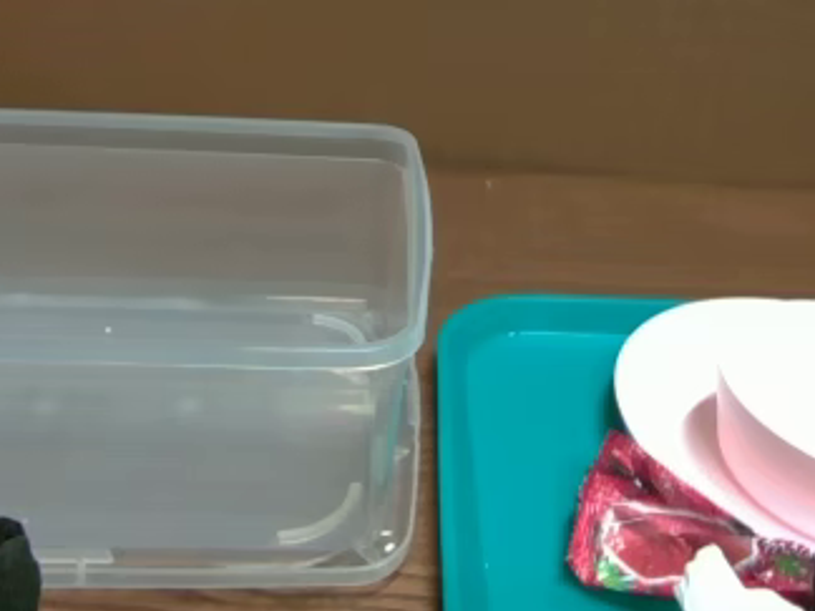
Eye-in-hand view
what's the side-to-side gap from the fingers to the red shiny wrapper
A rough figure will do. 8 centimeters to the right
How far left or right should I steer the arm to line up with the teal tray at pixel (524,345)? A rough figure will do. 5 centimeters to the right
Suppose you drive the end effector forward by 9 centimeters. Would you still come up short of the red shiny wrapper? yes
